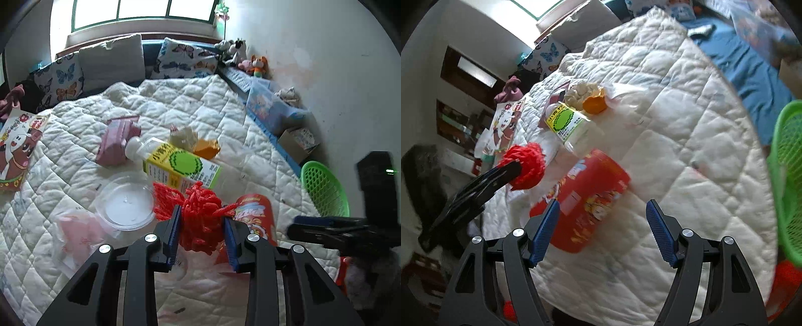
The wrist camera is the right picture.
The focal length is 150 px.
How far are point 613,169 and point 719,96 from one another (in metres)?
0.169

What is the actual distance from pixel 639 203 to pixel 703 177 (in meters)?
0.077

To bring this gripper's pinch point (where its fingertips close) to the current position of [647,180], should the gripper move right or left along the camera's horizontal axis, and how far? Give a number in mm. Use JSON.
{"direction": "right", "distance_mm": 50}

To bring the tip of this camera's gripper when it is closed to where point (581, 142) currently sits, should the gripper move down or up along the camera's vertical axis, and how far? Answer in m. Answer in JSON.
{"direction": "up", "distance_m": 0.064}

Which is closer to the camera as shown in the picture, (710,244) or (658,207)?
(710,244)

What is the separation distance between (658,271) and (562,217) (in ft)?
0.379

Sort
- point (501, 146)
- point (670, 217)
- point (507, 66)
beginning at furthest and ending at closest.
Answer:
point (507, 66) > point (501, 146) > point (670, 217)

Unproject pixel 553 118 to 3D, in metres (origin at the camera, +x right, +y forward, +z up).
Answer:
(-0.087, 0.257, 0.076)

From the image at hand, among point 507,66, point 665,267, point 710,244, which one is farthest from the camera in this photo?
point 507,66

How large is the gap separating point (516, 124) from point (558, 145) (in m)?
0.353

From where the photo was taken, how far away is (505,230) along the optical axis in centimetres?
32.6

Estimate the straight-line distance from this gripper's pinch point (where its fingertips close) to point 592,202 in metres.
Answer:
0.016

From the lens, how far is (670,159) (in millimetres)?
165

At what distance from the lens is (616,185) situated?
0.151 m

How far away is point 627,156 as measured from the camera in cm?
20.1

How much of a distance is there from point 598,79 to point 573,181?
0.839 feet

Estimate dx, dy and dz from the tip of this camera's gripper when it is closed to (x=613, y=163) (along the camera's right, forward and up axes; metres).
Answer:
(0.010, 0.023, 0.036)

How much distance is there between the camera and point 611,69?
0.971ft

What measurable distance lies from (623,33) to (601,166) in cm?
41.0

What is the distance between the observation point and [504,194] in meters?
0.396

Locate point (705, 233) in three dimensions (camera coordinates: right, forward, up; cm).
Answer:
(10.1, 11.6, -7.0)

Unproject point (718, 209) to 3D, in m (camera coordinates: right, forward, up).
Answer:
(0.114, 0.116, -0.047)

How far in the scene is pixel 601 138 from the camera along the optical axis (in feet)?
0.777

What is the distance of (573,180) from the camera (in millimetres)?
149

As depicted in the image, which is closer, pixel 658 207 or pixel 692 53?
pixel 658 207

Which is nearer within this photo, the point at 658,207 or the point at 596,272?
the point at 658,207

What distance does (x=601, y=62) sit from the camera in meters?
0.334
